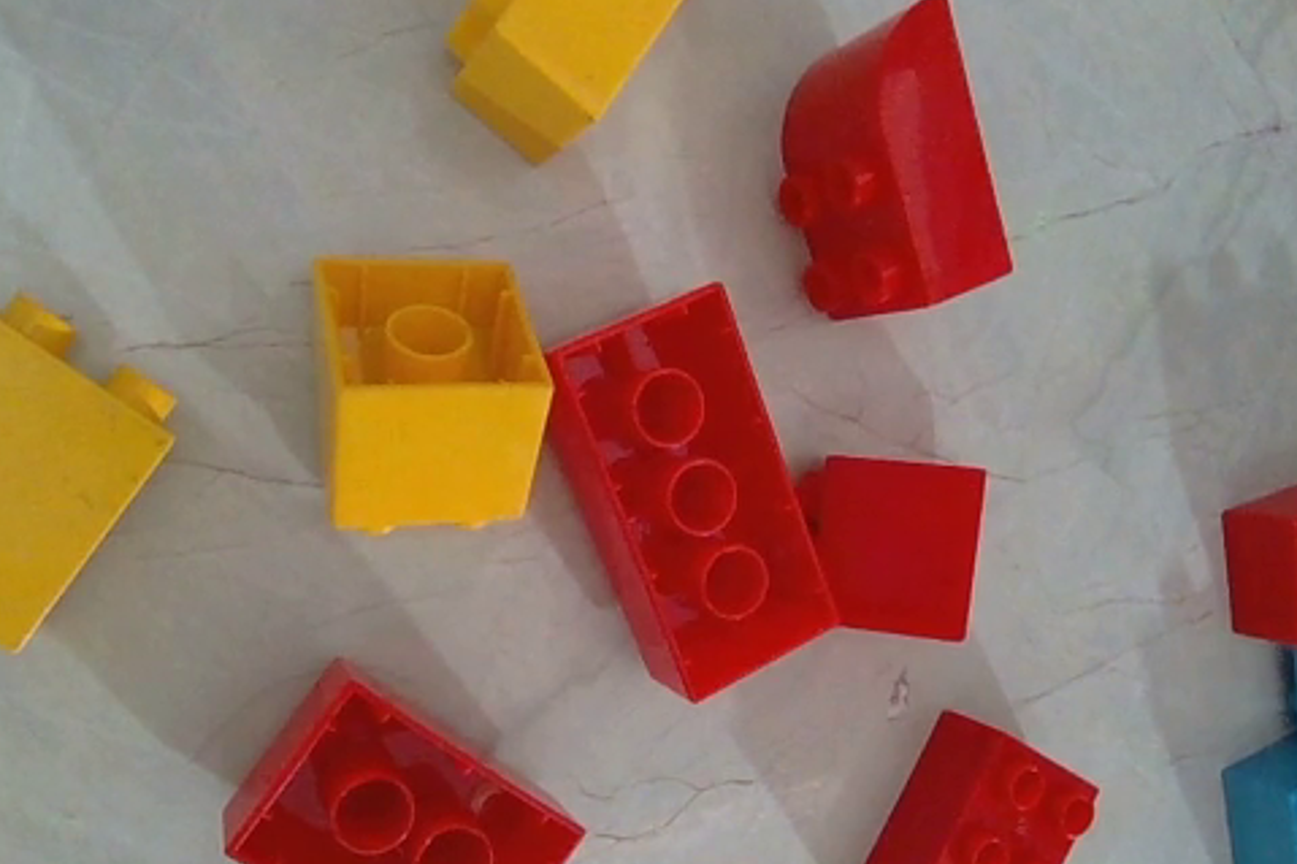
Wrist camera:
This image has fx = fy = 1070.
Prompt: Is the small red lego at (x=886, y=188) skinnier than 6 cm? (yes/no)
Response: yes

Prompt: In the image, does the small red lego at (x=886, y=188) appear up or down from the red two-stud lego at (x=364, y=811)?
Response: up

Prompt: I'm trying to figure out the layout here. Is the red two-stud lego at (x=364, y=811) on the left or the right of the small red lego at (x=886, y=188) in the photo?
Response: left

